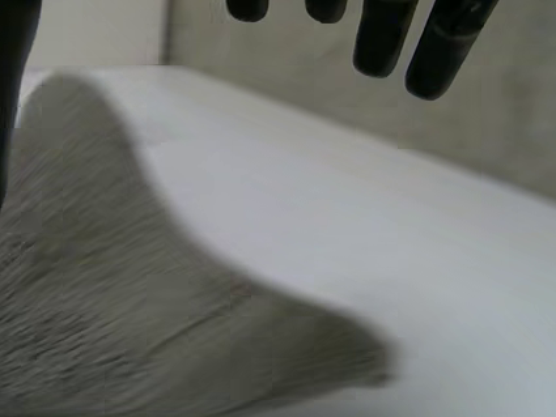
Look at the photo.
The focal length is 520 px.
the surface at (170, 154) camera distance = 57 cm.
far object the surface at (196, 32) vs the surface at (530, 66) = The surface at (196, 32).
the surface at (257, 157) compared to the surface at (313, 106), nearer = The surface at (257, 157).
estimated depth of the surface at (361, 164) = 62 cm.
the surface at (415, 262) range from camera = 44 cm.
